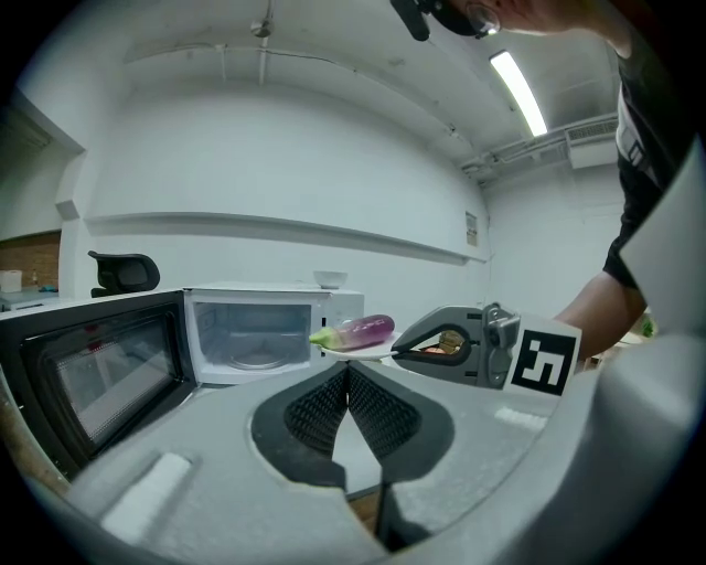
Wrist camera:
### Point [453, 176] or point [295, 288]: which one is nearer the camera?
Point [295, 288]

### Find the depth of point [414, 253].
2.01 m

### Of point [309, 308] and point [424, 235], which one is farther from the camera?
Point [424, 235]

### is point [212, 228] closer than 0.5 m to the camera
No

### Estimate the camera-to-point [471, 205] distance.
2.36 m

